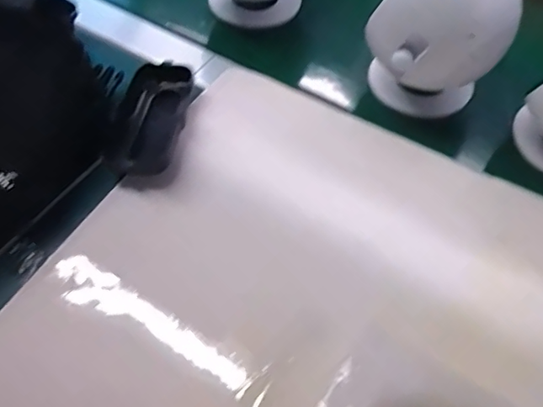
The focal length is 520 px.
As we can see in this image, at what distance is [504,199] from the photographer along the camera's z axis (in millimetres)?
397

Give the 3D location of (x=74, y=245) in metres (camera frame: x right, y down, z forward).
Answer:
(-0.142, 0.030, 0.378)

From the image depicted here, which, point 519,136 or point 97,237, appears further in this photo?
point 519,136

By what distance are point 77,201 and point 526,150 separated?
0.36 m

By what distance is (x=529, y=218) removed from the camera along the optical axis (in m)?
0.39

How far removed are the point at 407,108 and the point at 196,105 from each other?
187 millimetres

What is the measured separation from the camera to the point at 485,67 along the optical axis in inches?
15.72

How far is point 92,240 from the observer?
384 millimetres

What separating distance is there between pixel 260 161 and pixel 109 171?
0.12m

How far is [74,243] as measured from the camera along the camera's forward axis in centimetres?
37.9

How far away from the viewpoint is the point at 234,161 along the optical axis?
414mm

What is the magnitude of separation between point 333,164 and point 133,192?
0.519 feet

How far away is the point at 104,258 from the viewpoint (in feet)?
1.26

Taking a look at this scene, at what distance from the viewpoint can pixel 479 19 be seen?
0.36 meters

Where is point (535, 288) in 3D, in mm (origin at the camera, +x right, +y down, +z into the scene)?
(178, 57, 347)

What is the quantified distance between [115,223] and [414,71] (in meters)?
0.25

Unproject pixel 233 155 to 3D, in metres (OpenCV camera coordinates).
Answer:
(-0.030, -0.038, 0.415)

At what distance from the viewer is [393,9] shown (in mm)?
375

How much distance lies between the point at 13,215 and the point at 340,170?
247mm
